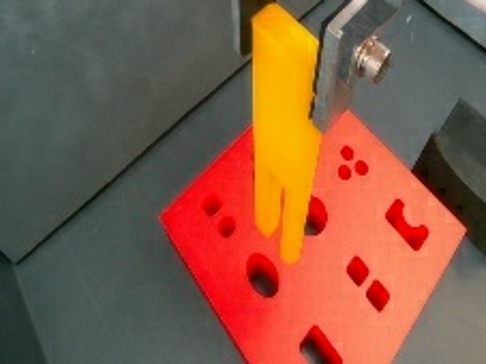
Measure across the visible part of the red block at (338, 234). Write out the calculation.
Actual size ≈ 23.3 cm
Endpoints: (234, 339), (406, 167)
Size in pixels = √((406 − 234)² + (339 − 167)²) = 243 px
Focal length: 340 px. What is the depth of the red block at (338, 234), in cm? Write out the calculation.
Depth = focal length × actual size / size in pixels = 340 × 23.3 / 243 = 32.6 cm
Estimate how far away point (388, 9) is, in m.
0.107
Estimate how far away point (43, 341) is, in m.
0.344
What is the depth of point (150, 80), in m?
0.426
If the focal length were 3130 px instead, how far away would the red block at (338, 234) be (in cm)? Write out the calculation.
Depth = focal length × actual size / size in pixels = 3130 × 23.3 / 243 = 300.1 cm
